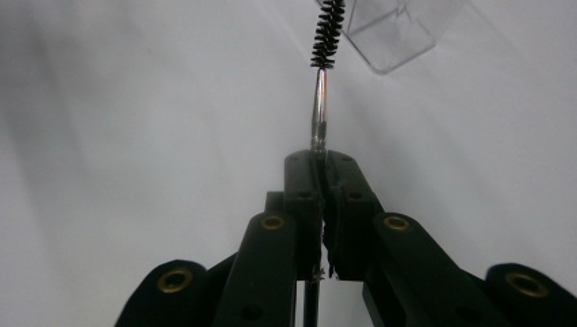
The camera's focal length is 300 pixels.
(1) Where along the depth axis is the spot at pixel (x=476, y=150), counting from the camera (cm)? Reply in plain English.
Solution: Measured from the camera, the spot at pixel (x=476, y=150) is 20.3 centimeters away.
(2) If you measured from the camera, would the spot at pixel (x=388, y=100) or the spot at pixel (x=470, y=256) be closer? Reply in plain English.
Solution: Measured from the camera, the closer of the spot at pixel (x=388, y=100) and the spot at pixel (x=470, y=256) is the spot at pixel (x=470, y=256).
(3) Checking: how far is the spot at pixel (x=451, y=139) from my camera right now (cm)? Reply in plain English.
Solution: The camera sees the spot at pixel (x=451, y=139) at a depth of 20.5 centimeters.
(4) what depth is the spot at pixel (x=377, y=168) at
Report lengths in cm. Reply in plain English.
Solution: The distance between the lens and the spot at pixel (x=377, y=168) is 20.0 centimeters.
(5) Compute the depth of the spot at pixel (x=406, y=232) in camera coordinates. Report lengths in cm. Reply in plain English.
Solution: The distance between the lens and the spot at pixel (x=406, y=232) is 6.9 centimeters.
